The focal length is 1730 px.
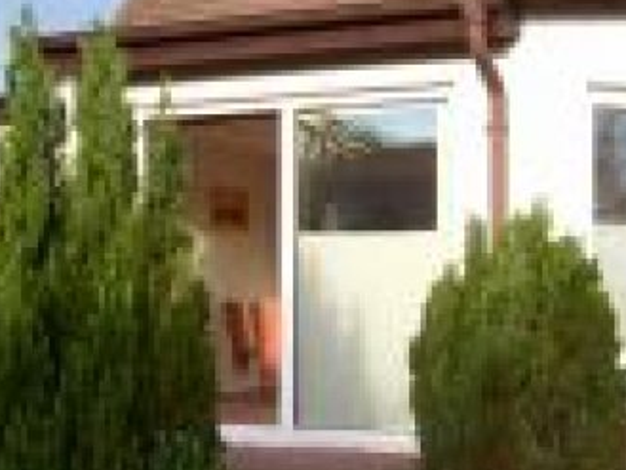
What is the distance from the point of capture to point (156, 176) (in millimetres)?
7540

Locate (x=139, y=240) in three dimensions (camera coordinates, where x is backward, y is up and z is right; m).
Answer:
(-7.41, -0.02, -0.74)

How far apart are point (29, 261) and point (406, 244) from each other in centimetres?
574

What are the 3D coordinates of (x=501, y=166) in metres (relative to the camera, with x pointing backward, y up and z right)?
(-12.22, 0.48, 1.33)

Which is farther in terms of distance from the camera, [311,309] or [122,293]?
[311,309]

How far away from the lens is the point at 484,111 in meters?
12.4

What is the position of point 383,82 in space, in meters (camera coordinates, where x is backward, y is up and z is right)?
(-12.73, 1.12, 0.52)

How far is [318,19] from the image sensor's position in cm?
1257

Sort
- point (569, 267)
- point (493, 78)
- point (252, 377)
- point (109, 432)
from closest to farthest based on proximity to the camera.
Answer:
point (109, 432) → point (569, 267) → point (493, 78) → point (252, 377)

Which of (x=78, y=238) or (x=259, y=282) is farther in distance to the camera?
(x=259, y=282)

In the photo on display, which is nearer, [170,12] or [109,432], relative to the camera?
[109,432]

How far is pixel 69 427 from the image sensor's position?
710 cm

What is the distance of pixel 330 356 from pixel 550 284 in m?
4.98

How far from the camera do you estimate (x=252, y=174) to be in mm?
19299

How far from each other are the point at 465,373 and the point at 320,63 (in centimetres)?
524

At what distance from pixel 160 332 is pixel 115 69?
3.87 ft

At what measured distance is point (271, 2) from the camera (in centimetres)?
1987

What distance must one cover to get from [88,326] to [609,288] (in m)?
6.12

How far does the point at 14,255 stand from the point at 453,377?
225 cm

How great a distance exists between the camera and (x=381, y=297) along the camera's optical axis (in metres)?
13.0

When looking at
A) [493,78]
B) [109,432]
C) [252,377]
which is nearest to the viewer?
[109,432]

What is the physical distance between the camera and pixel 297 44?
1287 centimetres

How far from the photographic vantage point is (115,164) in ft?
24.6
